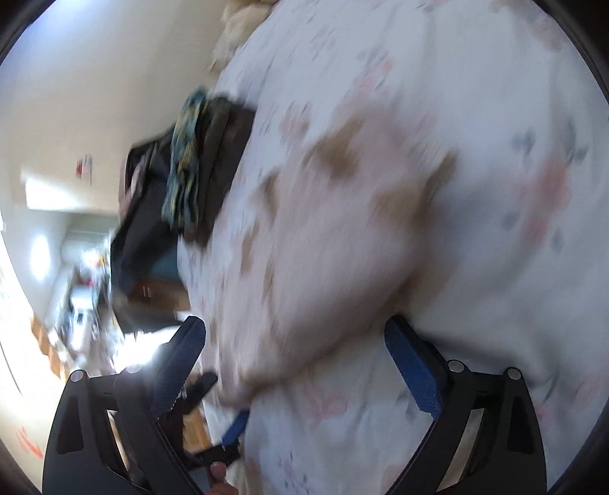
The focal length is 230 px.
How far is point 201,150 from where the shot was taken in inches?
12.66

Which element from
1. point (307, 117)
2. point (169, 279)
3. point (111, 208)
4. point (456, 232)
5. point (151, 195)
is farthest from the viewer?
point (111, 208)

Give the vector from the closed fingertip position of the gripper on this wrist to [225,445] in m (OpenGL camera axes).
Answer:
(-0.092, -0.211, -0.085)

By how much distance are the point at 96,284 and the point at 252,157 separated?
10.264 feet

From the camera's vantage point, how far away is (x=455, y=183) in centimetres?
9.5

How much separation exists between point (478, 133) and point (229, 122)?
329mm

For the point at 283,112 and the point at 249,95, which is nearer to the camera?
the point at 283,112

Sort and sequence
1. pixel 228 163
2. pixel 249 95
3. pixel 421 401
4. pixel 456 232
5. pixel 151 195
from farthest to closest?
1. pixel 151 195
2. pixel 249 95
3. pixel 228 163
4. pixel 456 232
5. pixel 421 401

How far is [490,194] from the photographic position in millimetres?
79

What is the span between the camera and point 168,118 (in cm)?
111.1

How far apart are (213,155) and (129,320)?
0.799 metres

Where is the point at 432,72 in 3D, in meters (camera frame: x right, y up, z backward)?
(0.090, 0.119, -0.100)

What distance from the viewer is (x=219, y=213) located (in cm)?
38.9

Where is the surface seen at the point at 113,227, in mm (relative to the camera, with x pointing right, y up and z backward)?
(-2350, 322, -2330)

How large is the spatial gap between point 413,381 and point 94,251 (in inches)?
132.19

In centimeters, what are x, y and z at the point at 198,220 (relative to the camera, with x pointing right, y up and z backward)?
(-17.2, 5.6, -38.2)

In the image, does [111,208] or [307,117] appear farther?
[111,208]

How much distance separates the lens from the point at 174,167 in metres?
0.336

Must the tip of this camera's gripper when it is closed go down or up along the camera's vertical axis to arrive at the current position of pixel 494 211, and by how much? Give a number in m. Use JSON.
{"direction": "up", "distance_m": 0.055}

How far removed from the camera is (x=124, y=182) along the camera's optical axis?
1.142 m

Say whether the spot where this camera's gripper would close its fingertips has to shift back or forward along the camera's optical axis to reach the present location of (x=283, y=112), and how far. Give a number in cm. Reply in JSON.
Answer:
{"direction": "forward", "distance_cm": 13.8}

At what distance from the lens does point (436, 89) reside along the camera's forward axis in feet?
0.329

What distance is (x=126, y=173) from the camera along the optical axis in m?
1.123

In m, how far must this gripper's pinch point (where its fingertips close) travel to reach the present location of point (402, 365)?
0.064

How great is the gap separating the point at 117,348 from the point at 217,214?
9.232 ft

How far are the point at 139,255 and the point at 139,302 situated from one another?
0.128m

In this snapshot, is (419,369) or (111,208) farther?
(111,208)
